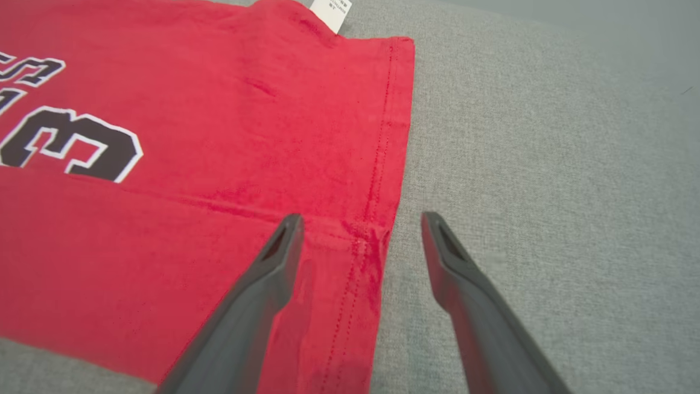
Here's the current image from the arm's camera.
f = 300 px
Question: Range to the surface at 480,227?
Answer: 167 mm, roughly.

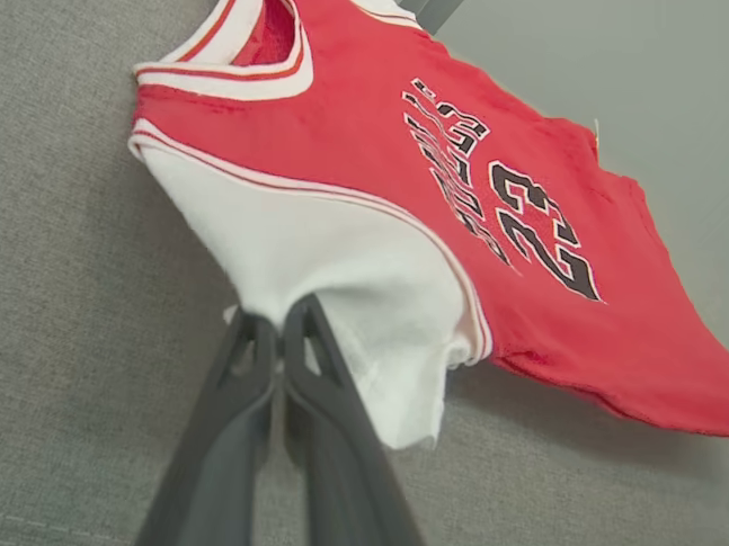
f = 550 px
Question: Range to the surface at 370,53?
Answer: 365 mm, roughly.

